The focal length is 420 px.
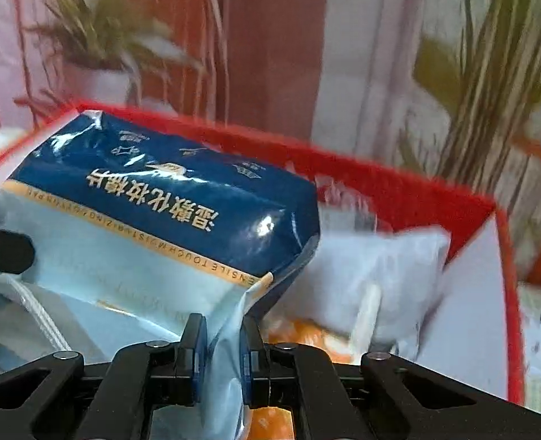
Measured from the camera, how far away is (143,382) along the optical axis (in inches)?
2.98

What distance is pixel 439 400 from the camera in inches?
2.95

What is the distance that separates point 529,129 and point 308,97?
0.766 ft

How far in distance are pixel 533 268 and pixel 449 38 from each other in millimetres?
258

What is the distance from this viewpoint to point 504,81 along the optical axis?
12.99 inches

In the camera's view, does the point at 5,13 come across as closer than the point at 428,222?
No

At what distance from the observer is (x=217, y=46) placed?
1.477 feet

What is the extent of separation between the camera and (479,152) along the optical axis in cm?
38.0

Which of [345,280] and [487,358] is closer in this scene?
[487,358]

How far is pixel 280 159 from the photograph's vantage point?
0.261 m

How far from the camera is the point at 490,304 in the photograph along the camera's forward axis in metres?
0.187

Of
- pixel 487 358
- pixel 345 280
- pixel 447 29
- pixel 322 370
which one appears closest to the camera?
pixel 322 370

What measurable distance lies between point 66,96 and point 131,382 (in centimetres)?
66.2

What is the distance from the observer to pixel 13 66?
0.636 meters

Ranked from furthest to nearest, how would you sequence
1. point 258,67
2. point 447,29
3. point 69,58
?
1. point 69,58
2. point 258,67
3. point 447,29

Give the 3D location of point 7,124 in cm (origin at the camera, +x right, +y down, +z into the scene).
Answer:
(-54.6, -20.5, 74.7)

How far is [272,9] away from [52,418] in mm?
421

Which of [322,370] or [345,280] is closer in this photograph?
[322,370]

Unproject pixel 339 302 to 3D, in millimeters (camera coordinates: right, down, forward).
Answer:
(35, 41, 208)

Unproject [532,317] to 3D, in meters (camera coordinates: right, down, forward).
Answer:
(0.247, 0.088, 0.332)

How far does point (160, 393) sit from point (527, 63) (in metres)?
0.384

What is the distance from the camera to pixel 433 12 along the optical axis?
1.080 ft
